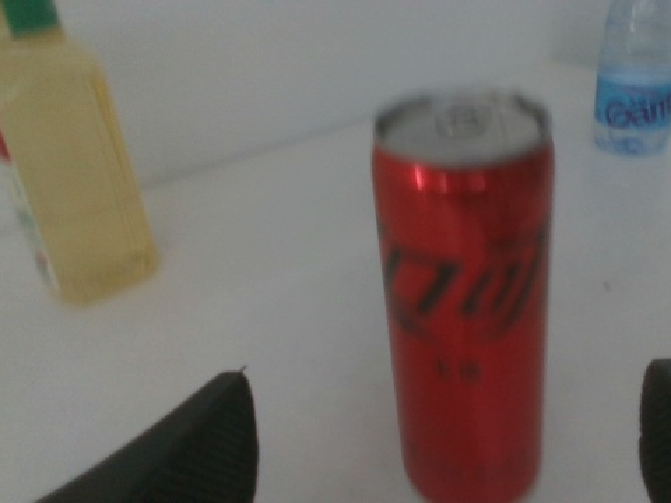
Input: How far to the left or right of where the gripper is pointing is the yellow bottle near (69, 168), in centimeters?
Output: Roughly 19.0 cm left.
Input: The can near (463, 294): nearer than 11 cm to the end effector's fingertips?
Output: yes
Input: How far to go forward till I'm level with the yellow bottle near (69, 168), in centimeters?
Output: 22.7 cm or so.
